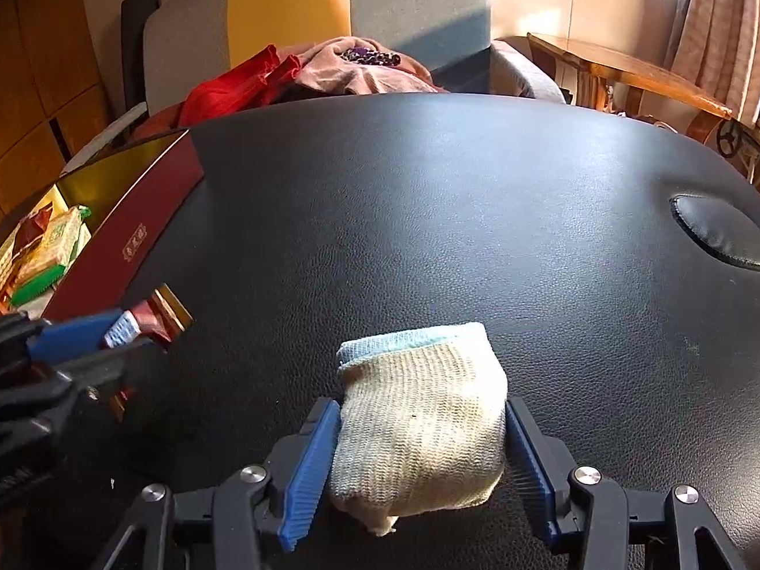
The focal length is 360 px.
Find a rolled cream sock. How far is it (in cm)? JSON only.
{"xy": [419, 426], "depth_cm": 10.3}
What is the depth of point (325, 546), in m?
0.116
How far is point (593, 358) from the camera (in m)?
0.170
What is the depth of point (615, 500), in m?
0.064
